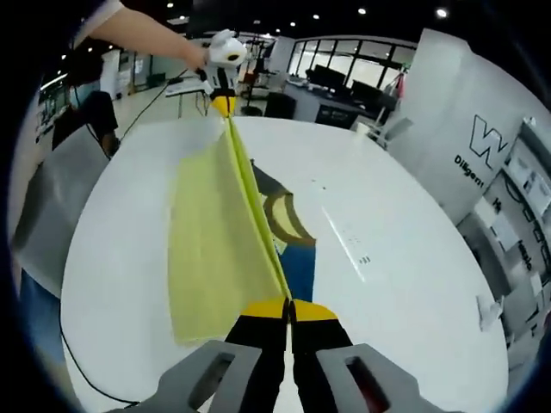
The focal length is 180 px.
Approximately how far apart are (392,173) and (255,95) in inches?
167.12

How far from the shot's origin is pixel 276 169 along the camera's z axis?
442 millimetres

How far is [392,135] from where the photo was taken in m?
1.626

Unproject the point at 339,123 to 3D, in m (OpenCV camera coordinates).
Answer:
(0.695, -1.189, 2.080)

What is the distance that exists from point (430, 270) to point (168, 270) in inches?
20.85

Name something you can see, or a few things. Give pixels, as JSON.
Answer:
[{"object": "cable", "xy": [79, 368]}]

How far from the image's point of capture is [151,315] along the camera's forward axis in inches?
6.44

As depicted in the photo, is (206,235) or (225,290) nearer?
(225,290)

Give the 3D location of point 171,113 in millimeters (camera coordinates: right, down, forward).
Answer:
(-2027, -1814, 2392)

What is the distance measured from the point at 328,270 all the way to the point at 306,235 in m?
0.073

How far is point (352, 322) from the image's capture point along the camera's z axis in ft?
0.732

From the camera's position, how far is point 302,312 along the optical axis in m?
0.087

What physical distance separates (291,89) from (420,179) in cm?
223.7

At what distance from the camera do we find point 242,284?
214mm

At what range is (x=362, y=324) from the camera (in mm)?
222

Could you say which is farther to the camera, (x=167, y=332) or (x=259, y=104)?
(x=259, y=104)

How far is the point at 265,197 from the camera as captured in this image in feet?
1.174

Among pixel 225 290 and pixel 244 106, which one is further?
pixel 244 106
